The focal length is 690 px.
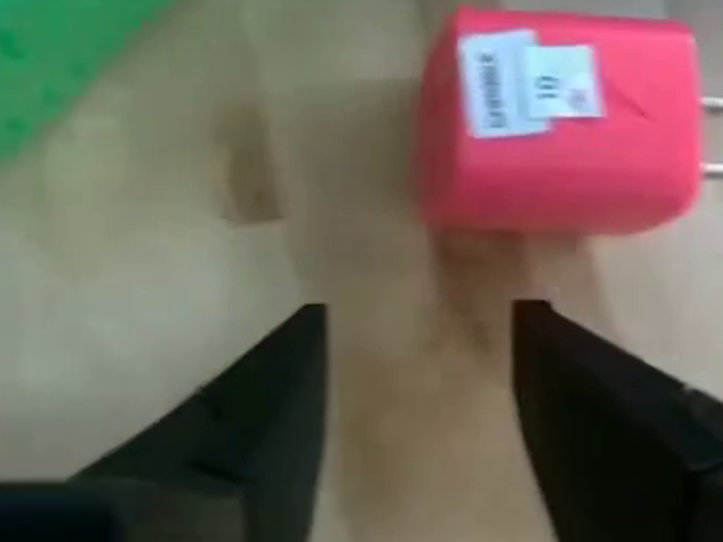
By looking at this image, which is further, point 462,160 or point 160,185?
point 160,185

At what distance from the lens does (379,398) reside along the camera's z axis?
5.12 inches

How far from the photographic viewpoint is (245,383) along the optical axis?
7.8 cm

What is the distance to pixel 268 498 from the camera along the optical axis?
0.069 meters

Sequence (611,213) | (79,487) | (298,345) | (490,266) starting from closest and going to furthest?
(79,487) → (298,345) → (611,213) → (490,266)

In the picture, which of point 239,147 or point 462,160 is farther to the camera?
point 239,147

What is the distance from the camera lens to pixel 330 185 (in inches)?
5.26

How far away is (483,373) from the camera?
0.133 m

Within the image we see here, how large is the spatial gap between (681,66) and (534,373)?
57mm

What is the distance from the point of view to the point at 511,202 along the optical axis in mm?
111

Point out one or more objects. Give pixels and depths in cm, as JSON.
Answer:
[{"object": "pink-red cube", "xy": [562, 122], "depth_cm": 10.5}]

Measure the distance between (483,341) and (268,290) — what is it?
0.138 feet

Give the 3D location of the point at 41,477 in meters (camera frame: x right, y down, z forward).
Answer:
(-0.055, 0.035, 0.122)

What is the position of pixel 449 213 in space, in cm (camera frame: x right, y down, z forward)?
(1.5, -1.0, 11.9)

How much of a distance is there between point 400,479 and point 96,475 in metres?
0.076

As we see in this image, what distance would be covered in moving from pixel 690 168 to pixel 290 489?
79 mm

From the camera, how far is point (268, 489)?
6.9 centimetres

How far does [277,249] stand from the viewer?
0.131 metres
